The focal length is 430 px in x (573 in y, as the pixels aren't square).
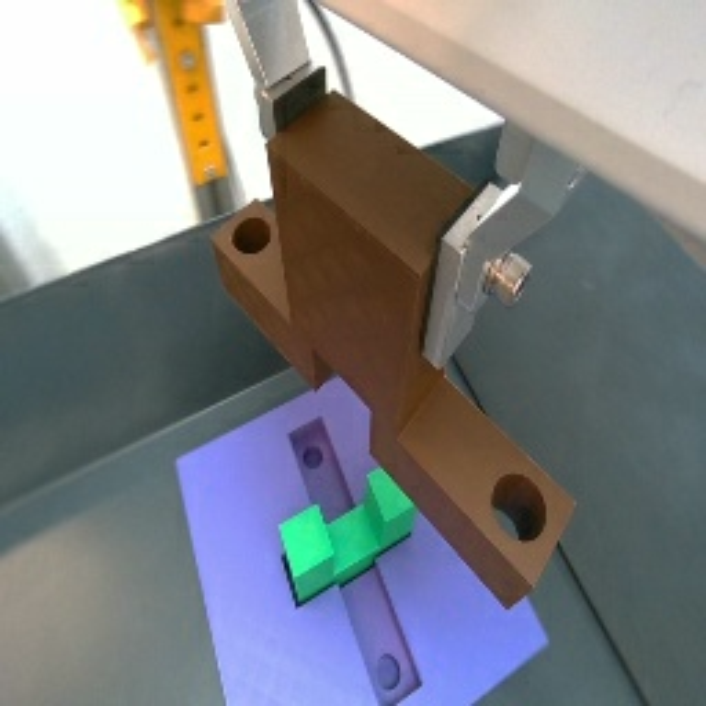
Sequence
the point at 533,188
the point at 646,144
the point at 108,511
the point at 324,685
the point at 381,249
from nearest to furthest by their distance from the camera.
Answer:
the point at 646,144, the point at 533,188, the point at 381,249, the point at 324,685, the point at 108,511

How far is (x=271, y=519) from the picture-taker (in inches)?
14.12

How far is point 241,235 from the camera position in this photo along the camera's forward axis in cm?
21.9

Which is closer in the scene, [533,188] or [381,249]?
[533,188]

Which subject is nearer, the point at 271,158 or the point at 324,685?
the point at 271,158

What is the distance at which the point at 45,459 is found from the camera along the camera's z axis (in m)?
0.40

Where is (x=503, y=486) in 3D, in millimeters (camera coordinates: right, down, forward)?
(62, 39, 168)

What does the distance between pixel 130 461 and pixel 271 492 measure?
0.544 feet

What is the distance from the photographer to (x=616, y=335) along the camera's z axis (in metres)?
0.39

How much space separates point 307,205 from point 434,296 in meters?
0.04

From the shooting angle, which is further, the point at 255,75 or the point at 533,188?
the point at 255,75

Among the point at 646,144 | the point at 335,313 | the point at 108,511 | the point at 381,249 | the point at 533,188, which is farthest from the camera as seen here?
the point at 108,511

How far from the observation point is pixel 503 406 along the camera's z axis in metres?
0.45

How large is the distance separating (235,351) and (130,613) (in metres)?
0.20

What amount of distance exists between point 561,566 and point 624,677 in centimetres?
7.7

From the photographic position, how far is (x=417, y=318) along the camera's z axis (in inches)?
4.77

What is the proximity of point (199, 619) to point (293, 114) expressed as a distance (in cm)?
34.9

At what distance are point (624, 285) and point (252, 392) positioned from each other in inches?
14.66

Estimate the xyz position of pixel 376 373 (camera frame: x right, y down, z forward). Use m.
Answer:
(0.011, 0.006, 0.151)

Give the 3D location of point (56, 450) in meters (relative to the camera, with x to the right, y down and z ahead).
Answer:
(-0.273, 0.070, 0.404)

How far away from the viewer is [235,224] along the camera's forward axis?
0.22 metres

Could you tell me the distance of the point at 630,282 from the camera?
0.38 metres

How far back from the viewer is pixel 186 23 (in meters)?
0.32
